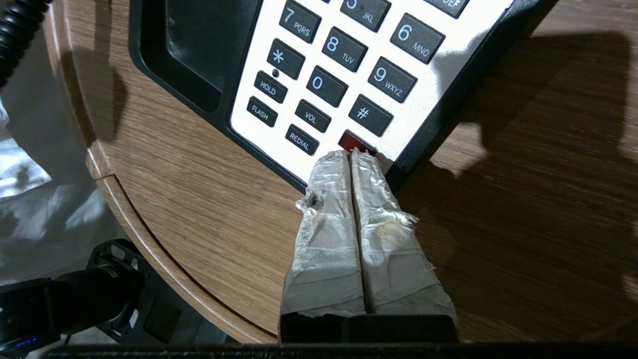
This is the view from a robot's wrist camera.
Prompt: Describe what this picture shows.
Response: A gripper with two tape-wrapped fingers reaches toward a red button on the keypad of a desk phone that sits on a wooden table.

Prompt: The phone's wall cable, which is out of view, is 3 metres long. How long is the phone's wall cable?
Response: 3 metres

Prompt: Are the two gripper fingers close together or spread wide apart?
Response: Close together

Prompt: The keys located at x=329, y=85 — how long is it? Give it in cm.
Response: 1.4 cm end to end.

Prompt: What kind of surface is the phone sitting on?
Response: A brown wood-grain table

